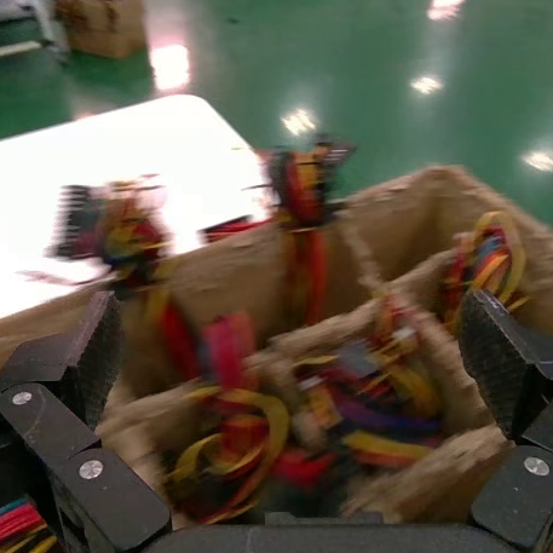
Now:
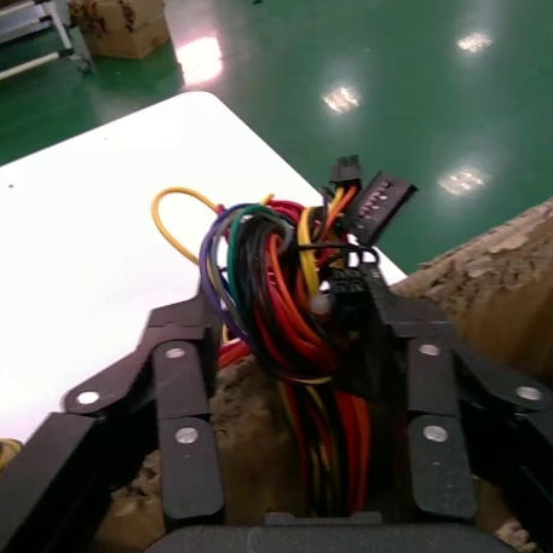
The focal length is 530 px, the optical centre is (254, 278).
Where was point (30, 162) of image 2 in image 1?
[45, 135]
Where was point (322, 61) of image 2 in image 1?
[285, 82]
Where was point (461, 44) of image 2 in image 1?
[413, 85]
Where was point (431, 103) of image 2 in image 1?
[380, 132]
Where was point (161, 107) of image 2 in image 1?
[159, 103]
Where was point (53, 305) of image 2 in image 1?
hidden
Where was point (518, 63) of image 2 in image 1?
[457, 107]
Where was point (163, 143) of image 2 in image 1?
[161, 133]
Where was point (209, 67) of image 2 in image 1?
[180, 74]
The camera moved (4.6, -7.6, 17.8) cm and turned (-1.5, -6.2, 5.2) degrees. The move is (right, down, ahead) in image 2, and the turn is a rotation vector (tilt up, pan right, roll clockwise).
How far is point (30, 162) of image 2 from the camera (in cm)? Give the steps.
Same point in image 1: (45, 135)
Lens distortion: small
With the camera's turn undone = (45, 135) rotated by (1.5, 6.2, -5.2) degrees = (95, 142)
Parallax in x = 95 − 30 = 65 px
Pixels from centre = 95 − 254 = -159 px
Depth = (focal length × move right − pixels from centre × move ahead) ÷ parallax = (530 × 4.6 − (-159) × 17.8) ÷ 65 = (2438 − (-2830.2)) ÷ 65 = 5268.2 ÷ 65 = 81.0 cm
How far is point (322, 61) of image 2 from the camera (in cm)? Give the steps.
Same point in image 1: (285, 82)
Lens distortion: small
With the camera's turn undone = (285, 82) rotated by (1.5, 6.2, -5.2) degrees = (325, 59)
Parallax in x = 325 − 322 = 3 px, too small to triangulate
Estimated depth ≈ 240.2 cm
